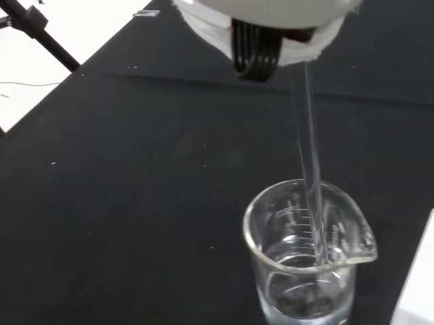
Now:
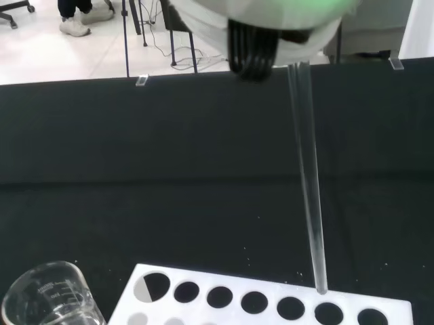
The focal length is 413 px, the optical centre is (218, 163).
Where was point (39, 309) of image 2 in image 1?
[272, 236]
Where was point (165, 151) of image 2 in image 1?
[398, 66]
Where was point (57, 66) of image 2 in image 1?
out of view
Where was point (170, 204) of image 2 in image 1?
[414, 135]
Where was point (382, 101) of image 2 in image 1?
out of view
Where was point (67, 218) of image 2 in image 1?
[274, 131]
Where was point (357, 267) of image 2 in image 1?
out of view
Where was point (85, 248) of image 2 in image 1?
[300, 171]
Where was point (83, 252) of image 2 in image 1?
[297, 175]
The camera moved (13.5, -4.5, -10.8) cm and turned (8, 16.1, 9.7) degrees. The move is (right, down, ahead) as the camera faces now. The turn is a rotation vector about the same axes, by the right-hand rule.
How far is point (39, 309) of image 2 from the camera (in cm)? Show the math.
Same point in image 1: (272, 236)
Lens distortion: small
Corrected for the turn = (272, 236) rotated by (-8, -16.1, -9.7) degrees = (172, 297)
Shift in x = 172 - 39 = 133 px
Pixels from centre = 172 - 218 = -46 px
Depth = (focal length * move right - pixels from centre * move ahead) / shift = (413 * 13.5 - (-46) * (-10.8)) / 133 = (5575.5 - 496.8) / 133 = 5078.7 / 133 = 38.2 cm
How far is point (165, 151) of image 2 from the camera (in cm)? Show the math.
Same point in image 1: (398, 66)
Lens distortion: small
Corrected for the turn = (398, 66) rotated by (-8, -16.1, -9.7) degrees = (258, 113)
Shift in x = 258 - 165 = 93 px
Pixels from centre = 258 - 218 = 40 px
Depth = (focal length * move right - pixels from centre * move ahead) / shift = (413 * 13.5 - 40 * (-10.8)) / 93 = (5575.5 - (-432)) / 93 = 6007.5 / 93 = 64.6 cm
